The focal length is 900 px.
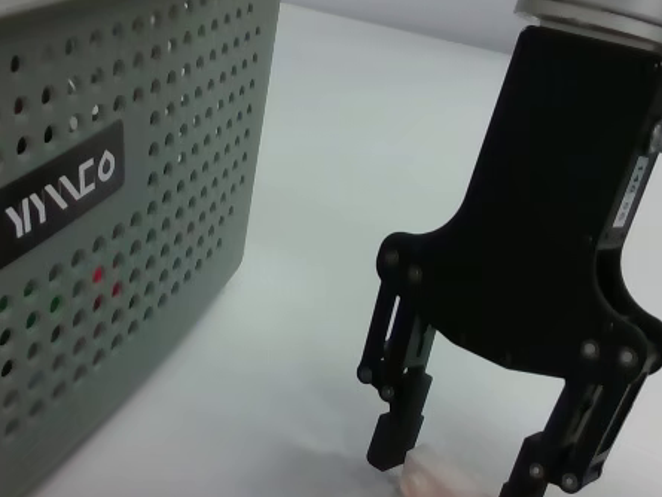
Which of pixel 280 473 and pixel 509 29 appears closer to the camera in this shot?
pixel 280 473

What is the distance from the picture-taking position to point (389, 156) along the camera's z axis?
1.850 feet

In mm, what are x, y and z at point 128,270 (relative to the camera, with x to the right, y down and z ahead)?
(-64, 7, 285)

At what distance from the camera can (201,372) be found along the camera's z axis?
34.8cm

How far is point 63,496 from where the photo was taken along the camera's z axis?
0.928 ft

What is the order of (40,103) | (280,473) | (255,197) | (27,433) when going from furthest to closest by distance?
(255,197) → (280,473) → (27,433) → (40,103)

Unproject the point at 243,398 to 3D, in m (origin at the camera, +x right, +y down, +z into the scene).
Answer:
(-0.033, 0.056, 0.338)

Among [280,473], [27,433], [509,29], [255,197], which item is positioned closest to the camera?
[27,433]

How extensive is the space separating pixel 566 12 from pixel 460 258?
6.8 centimetres

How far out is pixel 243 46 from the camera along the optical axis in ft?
1.07

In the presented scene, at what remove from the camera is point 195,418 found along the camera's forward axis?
1.063 feet

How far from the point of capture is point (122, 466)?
0.979 feet

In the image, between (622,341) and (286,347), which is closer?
(622,341)

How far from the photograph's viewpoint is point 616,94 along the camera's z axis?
0.719 feet

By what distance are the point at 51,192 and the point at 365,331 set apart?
0.19 meters

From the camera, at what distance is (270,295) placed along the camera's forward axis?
1.327 ft

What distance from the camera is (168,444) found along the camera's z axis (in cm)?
31.1

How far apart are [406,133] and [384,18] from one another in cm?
27.5

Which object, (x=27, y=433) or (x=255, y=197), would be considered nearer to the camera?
(x=27, y=433)

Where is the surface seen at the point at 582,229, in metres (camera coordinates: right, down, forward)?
(0.062, -0.004, 0.229)

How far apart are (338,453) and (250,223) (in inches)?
6.79

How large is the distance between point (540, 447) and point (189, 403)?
13.4 centimetres

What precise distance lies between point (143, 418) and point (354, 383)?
85 millimetres
